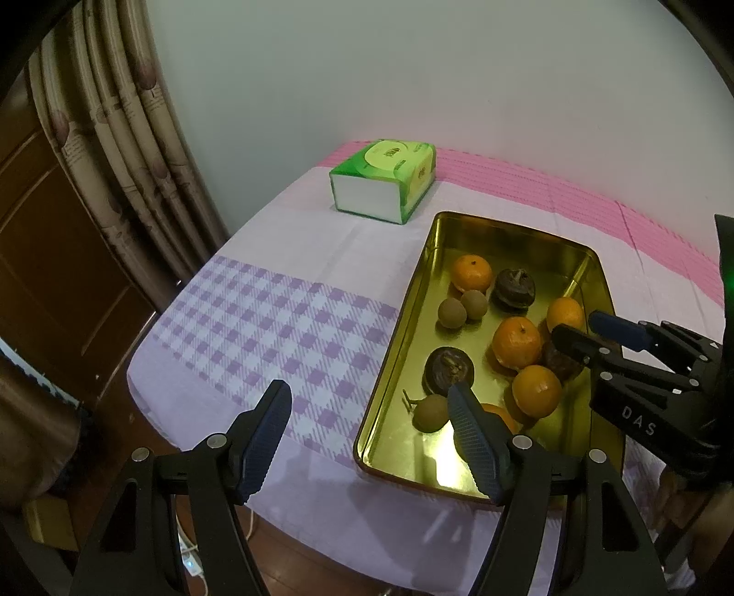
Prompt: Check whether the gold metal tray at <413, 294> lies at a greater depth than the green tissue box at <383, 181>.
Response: No

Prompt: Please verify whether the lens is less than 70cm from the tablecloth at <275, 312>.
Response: Yes

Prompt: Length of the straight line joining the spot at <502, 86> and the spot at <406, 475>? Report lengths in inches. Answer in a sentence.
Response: The segment joining the spot at <502, 86> and the spot at <406, 475> has a length of 23.3in.

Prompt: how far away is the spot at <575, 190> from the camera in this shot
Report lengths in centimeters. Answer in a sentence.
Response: The spot at <575, 190> sits 41.1cm from the camera.

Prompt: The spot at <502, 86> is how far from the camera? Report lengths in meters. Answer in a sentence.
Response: The distance between the lens and the spot at <502, 86> is 0.344m.

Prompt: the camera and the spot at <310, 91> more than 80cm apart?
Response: No

